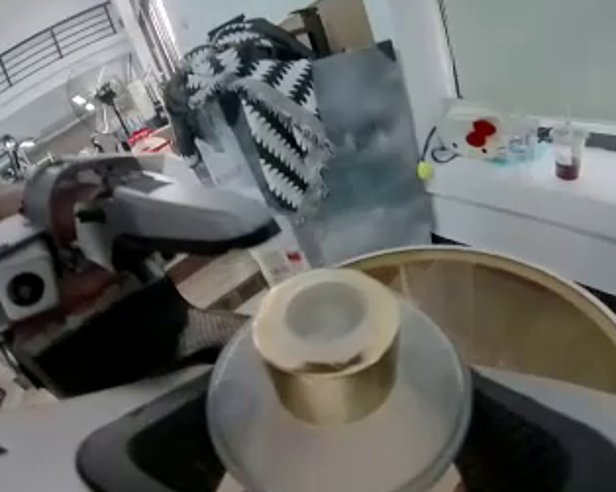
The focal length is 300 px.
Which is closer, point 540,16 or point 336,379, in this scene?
point 336,379

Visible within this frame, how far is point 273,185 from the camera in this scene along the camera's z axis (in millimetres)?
642

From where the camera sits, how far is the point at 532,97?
0.663 metres

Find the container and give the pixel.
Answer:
(340, 396)

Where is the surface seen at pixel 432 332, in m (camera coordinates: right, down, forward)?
(0.041, 0.029, 0.091)

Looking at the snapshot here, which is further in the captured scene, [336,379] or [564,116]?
[564,116]

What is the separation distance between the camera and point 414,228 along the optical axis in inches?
38.73

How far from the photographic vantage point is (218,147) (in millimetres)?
724

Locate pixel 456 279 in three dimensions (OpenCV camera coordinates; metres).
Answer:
(0.271, 0.064, 0.503)

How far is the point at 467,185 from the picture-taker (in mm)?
819

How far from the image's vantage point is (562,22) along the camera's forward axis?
1.536 ft

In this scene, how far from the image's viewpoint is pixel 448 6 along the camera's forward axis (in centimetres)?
69.6

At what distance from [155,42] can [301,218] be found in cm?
554.4

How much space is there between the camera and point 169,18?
2.211 meters

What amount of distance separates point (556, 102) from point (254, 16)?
132.8 cm

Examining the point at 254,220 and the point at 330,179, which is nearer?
the point at 254,220

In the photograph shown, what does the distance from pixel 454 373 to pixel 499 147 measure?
34.56 inches

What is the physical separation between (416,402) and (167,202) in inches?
4.64
